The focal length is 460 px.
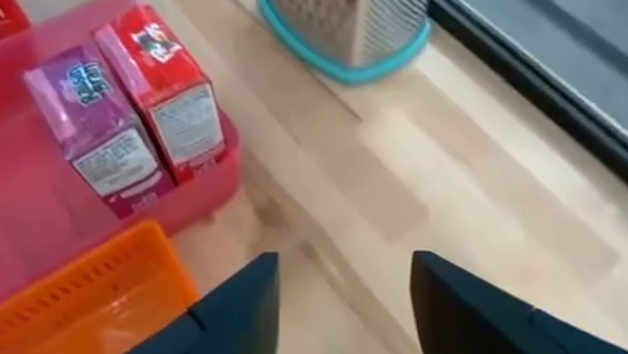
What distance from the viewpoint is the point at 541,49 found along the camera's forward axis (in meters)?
1.46

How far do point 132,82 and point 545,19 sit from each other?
1608 mm

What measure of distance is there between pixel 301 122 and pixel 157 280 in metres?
0.17

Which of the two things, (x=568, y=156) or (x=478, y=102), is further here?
(x=478, y=102)

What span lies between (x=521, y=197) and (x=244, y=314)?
334 mm

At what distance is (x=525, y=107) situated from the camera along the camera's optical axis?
0.40 metres

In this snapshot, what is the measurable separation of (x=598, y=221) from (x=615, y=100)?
1220 mm

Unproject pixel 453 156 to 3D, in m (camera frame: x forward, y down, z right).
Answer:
(0.377, -0.017, 0.112)

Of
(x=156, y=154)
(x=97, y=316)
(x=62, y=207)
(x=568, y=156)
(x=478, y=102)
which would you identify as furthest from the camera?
(x=478, y=102)

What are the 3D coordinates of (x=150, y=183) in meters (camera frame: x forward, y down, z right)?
(0.283, 0.004, -0.100)

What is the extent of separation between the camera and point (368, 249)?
341mm

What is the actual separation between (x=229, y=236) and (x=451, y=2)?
29.5 centimetres

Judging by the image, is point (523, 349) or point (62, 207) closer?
point (523, 349)

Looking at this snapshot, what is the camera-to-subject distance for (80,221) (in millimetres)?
348

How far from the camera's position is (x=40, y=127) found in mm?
387

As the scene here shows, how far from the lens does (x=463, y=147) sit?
38.1 centimetres

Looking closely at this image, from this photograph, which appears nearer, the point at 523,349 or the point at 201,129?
the point at 523,349

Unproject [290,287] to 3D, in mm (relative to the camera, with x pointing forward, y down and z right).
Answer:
(326, 78, -17)

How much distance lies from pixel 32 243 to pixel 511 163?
37.4 centimetres

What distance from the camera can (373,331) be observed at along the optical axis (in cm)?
31.2

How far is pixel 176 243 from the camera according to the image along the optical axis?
34.1cm

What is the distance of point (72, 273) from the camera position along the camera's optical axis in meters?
0.27

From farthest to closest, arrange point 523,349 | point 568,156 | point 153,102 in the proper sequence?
point 568,156 → point 153,102 → point 523,349
